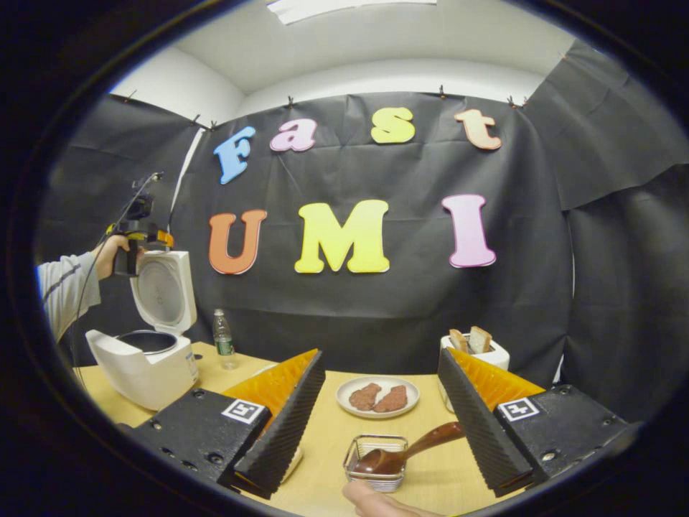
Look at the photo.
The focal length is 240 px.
How far away does the point at 252,117 sit from the point where this was shot?
1.020 metres.

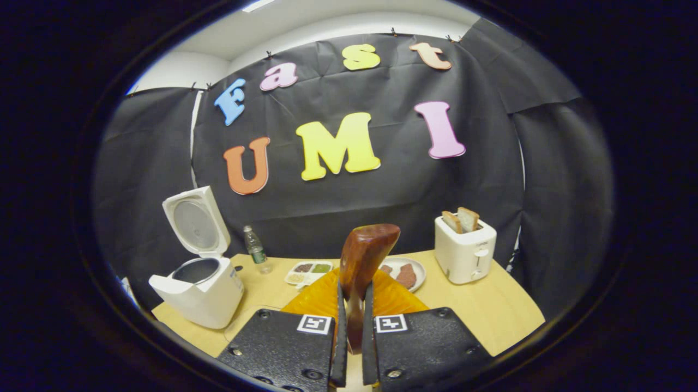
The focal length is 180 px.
How far away does the white toaster @ 465,247 sit from the point where this was shot?
0.322 metres.

